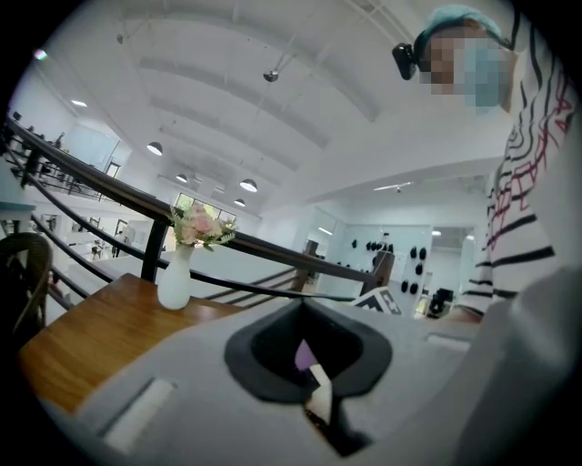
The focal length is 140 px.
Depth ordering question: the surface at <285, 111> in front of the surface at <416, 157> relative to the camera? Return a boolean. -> false
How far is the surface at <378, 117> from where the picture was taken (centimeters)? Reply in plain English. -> In this image, the depth of the surface at <378, 117> is roughly 205 cm.
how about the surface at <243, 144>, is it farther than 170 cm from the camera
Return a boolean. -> true
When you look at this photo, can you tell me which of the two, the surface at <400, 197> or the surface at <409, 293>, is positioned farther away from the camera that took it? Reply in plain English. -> Checking the surface at <400, 197> against the surface at <409, 293>, the farther from the camera turns out to be the surface at <400, 197>.
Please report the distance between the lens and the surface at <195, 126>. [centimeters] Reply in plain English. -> The surface at <195, 126> appears at a camera distance of 317 cm.
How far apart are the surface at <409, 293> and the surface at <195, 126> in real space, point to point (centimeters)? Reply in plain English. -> In the real scene, the surface at <409, 293> and the surface at <195, 126> are separated by 797 cm, point to point.
